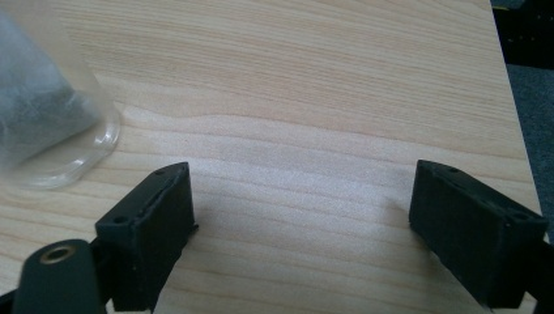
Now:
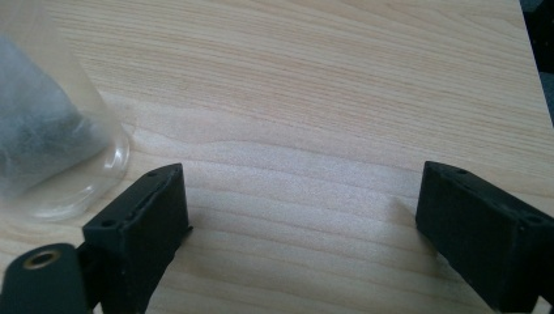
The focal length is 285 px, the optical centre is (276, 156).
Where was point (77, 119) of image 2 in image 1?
[70, 93]
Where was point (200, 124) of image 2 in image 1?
[186, 101]
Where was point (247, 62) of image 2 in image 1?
[231, 44]
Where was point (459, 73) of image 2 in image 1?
[428, 51]
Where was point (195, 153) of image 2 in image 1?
[181, 126]
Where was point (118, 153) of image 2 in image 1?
[109, 128]
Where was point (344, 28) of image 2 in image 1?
[322, 12]
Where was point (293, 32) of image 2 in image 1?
[274, 17]
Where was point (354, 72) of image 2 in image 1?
[331, 52]
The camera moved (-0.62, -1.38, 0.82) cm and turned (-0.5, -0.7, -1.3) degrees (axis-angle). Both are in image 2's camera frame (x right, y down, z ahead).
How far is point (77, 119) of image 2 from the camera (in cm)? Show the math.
Match in image 1: (70, 93)
Lens distortion: small
With the camera's turn undone = (70, 93) rotated by (0.5, 0.7, 1.3) degrees = (76, 86)
Parallax in y = 86 - 119 = -33 px
Pixels from centre = 86 - 156 = -70 px
Depth = (focal length * move down - pixels from centre * move ahead) / parallax = (285 * (-1.38) - (-70) * 0.82) / (-33) = (-393.3 - (-57.4)) / (-33) = -335.9 / (-33) = 10.2 cm
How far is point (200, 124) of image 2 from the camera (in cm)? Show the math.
Match in image 1: (186, 101)
Lens distortion: small
With the camera's turn undone = (186, 101) rotated by (0.5, 0.7, 1.3) degrees = (191, 97)
Parallax in y = 97 - 124 = -27 px
Pixels from centre = 97 - 156 = -59 px
Depth = (focal length * move down - pixels from centre * move ahead) / parallax = (285 * (-1.38) - (-59) * 0.82) / (-27) = (-393.3 - (-48.38)) / (-27) = -344.92 / (-27) = 12.8 cm
